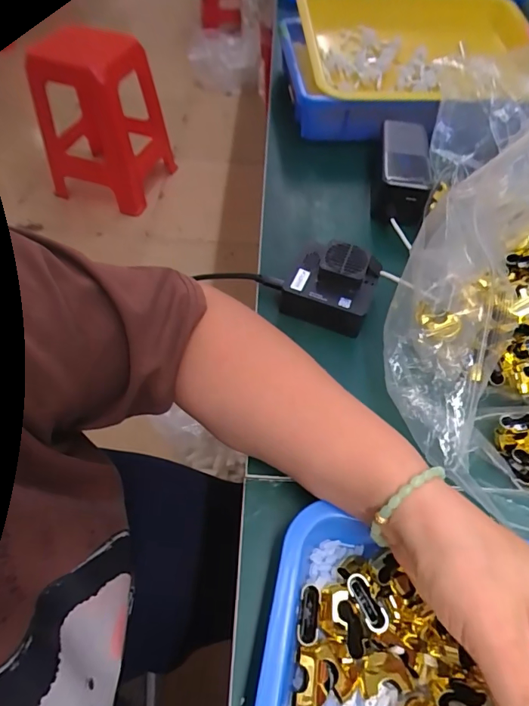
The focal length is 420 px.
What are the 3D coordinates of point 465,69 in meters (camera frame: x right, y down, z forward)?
(0.235, -0.331, 0.492)

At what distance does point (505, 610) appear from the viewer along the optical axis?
0.603ft

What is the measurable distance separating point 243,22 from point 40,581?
8.688ft

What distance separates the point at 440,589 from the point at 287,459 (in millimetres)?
106

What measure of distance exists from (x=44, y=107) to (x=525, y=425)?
164.1 cm

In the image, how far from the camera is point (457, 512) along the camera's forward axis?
0.210m

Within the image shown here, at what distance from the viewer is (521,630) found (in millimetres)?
181

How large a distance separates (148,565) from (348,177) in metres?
0.569

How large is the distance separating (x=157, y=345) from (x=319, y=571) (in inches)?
7.07

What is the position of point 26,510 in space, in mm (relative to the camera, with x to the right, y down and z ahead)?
(-127, 84, 225)

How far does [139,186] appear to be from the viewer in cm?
154.2

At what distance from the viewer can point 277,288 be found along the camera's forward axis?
403mm

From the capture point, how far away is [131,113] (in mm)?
1592

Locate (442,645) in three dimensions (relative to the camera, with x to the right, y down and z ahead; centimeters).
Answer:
(9.8, 16.1, 23.1)

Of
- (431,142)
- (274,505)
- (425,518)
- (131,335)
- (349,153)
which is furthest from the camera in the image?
(349,153)

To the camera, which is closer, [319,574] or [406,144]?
[319,574]

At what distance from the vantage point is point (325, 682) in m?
0.238

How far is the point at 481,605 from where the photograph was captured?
18.7cm

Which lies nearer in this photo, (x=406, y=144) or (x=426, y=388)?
(x=426, y=388)

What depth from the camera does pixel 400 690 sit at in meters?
0.234

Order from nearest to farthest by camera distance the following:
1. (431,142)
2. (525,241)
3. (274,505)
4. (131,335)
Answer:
(131,335) < (274,505) < (525,241) < (431,142)

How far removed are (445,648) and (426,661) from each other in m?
0.019

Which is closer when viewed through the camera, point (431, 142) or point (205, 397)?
point (205, 397)
